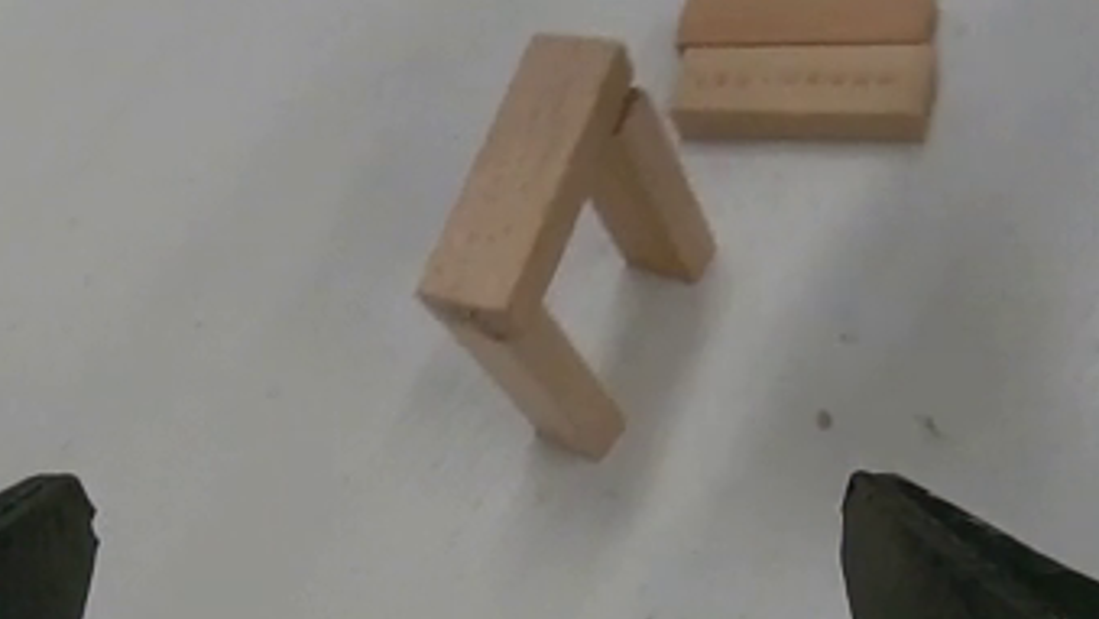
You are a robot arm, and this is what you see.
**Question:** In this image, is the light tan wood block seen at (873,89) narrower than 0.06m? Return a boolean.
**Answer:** True

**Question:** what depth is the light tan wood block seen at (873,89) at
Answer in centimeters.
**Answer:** 35.7cm

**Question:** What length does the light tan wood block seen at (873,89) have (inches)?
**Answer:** 2.9in

